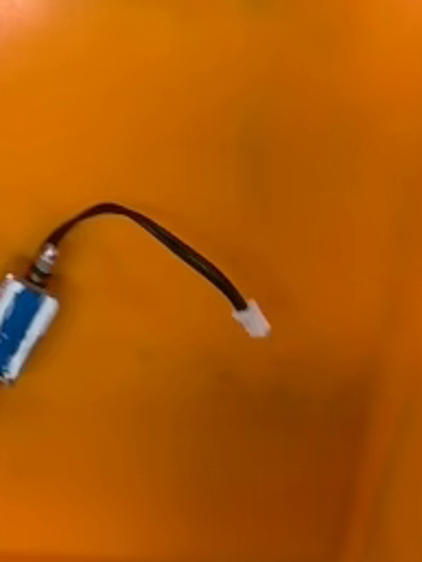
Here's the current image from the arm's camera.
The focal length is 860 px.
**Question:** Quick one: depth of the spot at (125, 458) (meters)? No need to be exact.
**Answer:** The depth is 0.25 meters.

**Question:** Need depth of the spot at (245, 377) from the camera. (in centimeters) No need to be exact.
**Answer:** Maybe 25 centimeters.

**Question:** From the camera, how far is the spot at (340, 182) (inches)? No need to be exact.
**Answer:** Depth: 9 inches.

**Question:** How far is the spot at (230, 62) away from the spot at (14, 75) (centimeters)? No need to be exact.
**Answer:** Roughly 6 centimeters.

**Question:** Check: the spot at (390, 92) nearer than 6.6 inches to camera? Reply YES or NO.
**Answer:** NO.

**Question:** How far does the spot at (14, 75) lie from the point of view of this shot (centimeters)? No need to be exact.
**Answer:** 21 centimeters or so.

